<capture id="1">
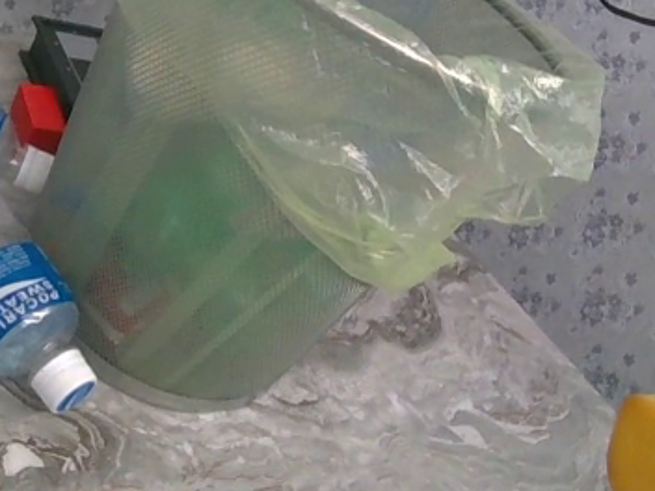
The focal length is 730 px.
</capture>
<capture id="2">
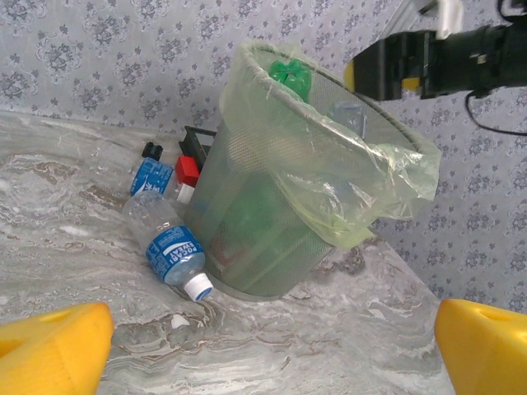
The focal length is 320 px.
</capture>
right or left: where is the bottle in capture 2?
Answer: Left.
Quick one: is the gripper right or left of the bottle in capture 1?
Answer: Right.
